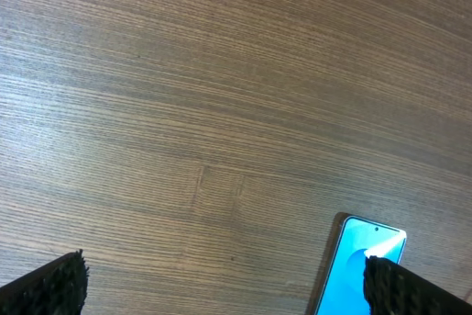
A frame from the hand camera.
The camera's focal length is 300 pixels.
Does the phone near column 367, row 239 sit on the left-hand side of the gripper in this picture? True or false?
false
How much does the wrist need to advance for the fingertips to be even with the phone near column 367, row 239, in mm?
156mm
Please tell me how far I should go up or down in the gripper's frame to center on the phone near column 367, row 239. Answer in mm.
117mm down
